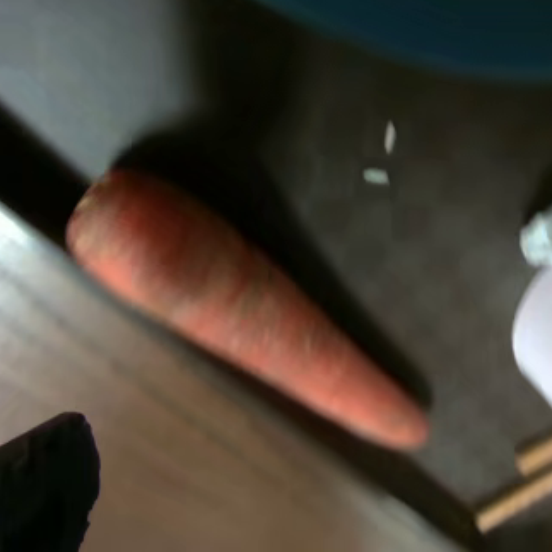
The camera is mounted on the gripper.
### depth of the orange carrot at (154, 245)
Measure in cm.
12.1

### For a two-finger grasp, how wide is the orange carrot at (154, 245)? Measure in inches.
1.1

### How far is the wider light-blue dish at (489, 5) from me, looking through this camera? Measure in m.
0.098

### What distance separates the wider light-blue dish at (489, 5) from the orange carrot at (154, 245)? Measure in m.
0.083

